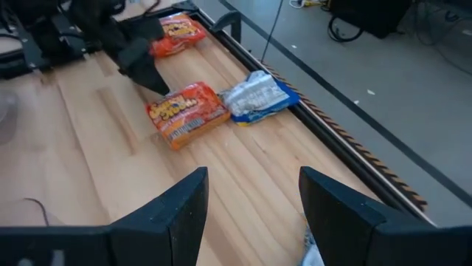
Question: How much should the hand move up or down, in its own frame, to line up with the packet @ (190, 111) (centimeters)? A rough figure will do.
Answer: 6 centimeters down

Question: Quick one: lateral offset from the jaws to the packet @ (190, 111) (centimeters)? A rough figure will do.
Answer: 9 centimeters left

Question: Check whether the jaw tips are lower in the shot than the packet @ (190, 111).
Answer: yes

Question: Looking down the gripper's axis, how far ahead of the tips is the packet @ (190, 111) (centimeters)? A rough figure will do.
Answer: roughly 34 centimeters

